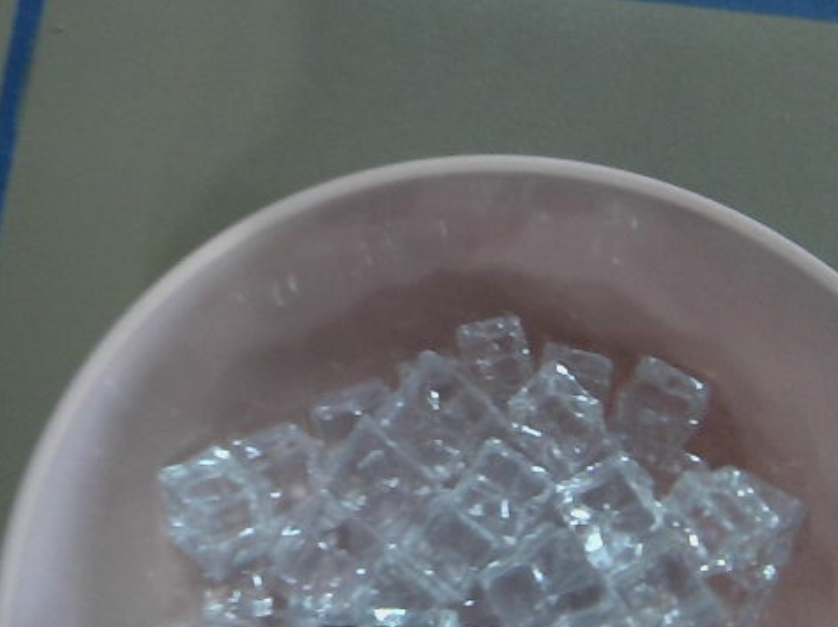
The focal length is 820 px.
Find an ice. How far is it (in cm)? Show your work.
Location: (495, 354)
Edge pixels: (469, 368), (530, 348)
Size in the image = √((530 − 469)² + (368 − 348)²) = 64 px
Actual size ≈ 1.9 cm
Depth = focal length × actual size ÷ size in the image = 820 × 1.9 ÷ 64 = 24.3 cm
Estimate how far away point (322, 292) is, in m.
0.207
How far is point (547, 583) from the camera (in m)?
0.194
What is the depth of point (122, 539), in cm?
20.6
